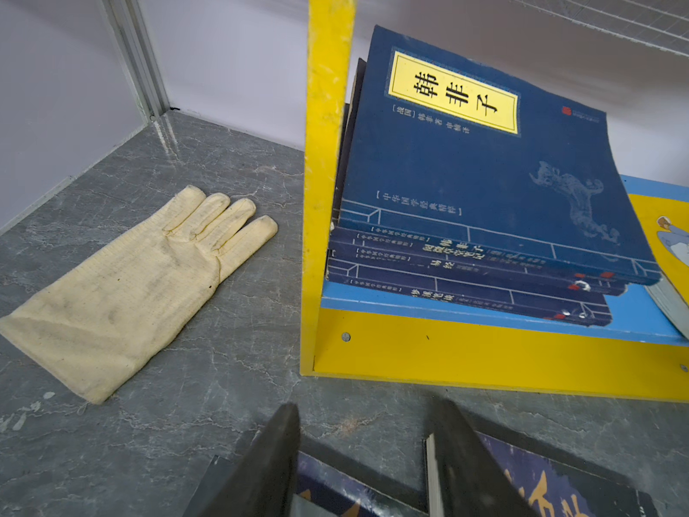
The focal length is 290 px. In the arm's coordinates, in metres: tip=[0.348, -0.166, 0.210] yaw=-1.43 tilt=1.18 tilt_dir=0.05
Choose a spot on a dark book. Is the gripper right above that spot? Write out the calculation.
Dark book: at (480, 164)
Spot straight below the gripper: (312, 479)
Error right in the image ≈ 0.073 m
Error up in the image ≈ 0.133 m
Image right, in the arm's axes = (cos(yaw), sin(yaw)) = (cos(-1.43), sin(-1.43)) = (0.140, -0.990)
Image up, in the arm's axes = (-sin(yaw), cos(yaw)) = (0.990, 0.140)
Move = error right * image right + error up * image up = 0.073 * (0.140, -0.990) + 0.133 * (0.990, 0.140) = (0.142, -0.054) m
Target = tip + move = (0.348, -0.166) + (0.142, -0.054) = (0.490, -0.220) m
Distance to move = sqrt(0.142^2 + (-0.054)^2) = 0.152 m
Lined up (within 0.02 m)? 0.152 >= 0.02, so no
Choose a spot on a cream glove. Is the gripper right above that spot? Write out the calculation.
Cream glove: at (107, 316)
Spot straight below the gripper: (312, 479)
Error right in the image ≈ -0.209 m
Error up in the image ≈ 0.121 m
Image right, in the arm's axes = (cos(yaw), sin(yaw)) = (cos(-1.43), sin(-1.43)) = (0.140, -0.990)
Image up, in the arm's axes = (-sin(yaw), cos(yaw)) = (0.990, 0.140)
Move = error right * image right + error up * image up = -0.209 * (0.140, -0.990) + 0.121 * (0.990, 0.140) = (0.091, 0.224) m
Target = tip + move = (0.348, -0.166) + (0.091, 0.224) = (0.439, 0.058) m
Distance to move = sqrt(0.091^2 + 0.224^2) = 0.242 m
Lined up (within 0.02 m)? 0.242 >= 0.02, so no
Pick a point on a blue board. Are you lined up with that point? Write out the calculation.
Blue board: at (641, 324)
Spot straight below the gripper: (312, 479)
Error right in the image ≈ 0.226 m
Error up in the image ≈ 0.079 m
Image right, in the arm's axes = (cos(yaw), sin(yaw)) = (cos(-1.43), sin(-1.43)) = (0.140, -0.990)
Image up, in the arm's axes = (-sin(yaw), cos(yaw)) = (0.990, 0.140)
Move = error right * image right + error up * image up = 0.226 * (0.140, -0.990) + 0.079 * (0.990, 0.140) = (0.110, -0.213) m
Target = tip + move = (0.348, -0.166) + (0.110, -0.213) = (0.458, -0.379) m
Distance to move = sqrt(0.110^2 + (-0.213)^2) = 0.240 m
Lined up (within 0.02 m)? 0.240 >= 0.02, so no
